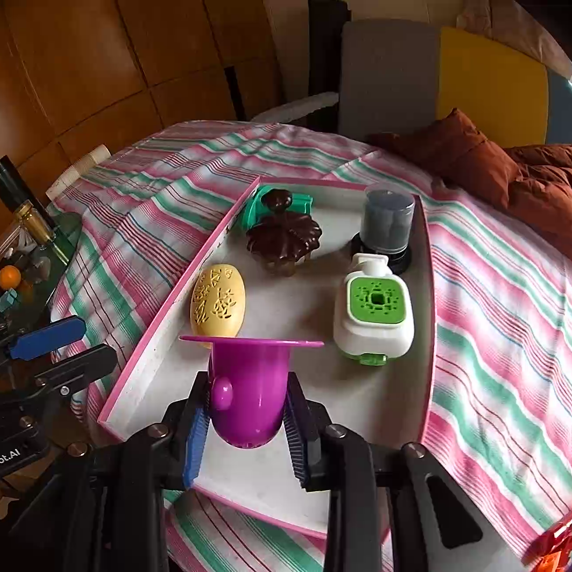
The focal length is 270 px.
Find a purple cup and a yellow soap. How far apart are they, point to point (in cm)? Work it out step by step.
Purple cup: at (247, 392), depth ≈ 9.2 cm
Yellow soap: at (217, 299), depth ≈ 19.2 cm
Gap across the image ≈ 4.1 cm
Depth gap = 19.2 - 9.2 = 10.0 cm
Straight-line distance = sqrt(gap across the image^2 + depth gap^2) = sqrt(4.1^2 + 10.0^2) = 10.8 cm
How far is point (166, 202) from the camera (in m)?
0.37
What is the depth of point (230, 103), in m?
0.97
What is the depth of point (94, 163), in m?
0.69
